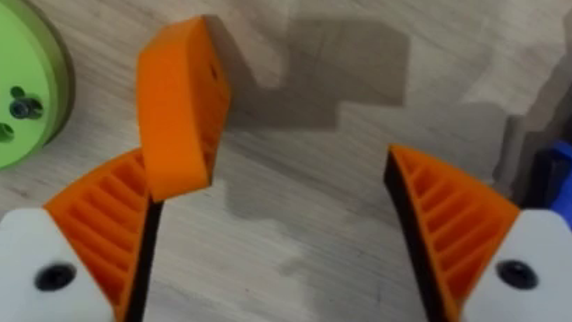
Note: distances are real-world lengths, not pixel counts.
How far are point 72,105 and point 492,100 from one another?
0.203 metres

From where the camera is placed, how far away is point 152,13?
0.225 meters

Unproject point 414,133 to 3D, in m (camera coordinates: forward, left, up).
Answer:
(0.255, -0.063, 0.014)

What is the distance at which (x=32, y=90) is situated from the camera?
220mm

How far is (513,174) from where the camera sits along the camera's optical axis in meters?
0.267

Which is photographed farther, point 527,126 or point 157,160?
point 527,126

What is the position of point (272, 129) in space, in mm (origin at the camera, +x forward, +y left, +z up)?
(252, 7, 16)

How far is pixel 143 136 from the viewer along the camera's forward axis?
0.611 ft

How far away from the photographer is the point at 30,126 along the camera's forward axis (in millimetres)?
228

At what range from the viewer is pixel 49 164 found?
259 mm

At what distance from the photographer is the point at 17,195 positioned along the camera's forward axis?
268 millimetres

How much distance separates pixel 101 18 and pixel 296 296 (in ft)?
0.604

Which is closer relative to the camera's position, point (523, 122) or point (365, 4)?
point (365, 4)

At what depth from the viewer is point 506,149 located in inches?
10.23

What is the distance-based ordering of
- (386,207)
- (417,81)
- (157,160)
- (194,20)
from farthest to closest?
(386,207) → (417,81) → (194,20) → (157,160)

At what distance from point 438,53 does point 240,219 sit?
131 mm

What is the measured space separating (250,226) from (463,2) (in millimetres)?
153

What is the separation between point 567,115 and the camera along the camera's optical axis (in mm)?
253

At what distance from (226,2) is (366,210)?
0.425 feet

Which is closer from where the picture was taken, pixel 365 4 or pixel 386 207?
pixel 365 4

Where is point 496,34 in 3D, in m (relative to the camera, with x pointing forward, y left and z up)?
(0.233, -0.096, 0.058)

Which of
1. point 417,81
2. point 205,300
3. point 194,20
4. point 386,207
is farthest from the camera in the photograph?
point 205,300
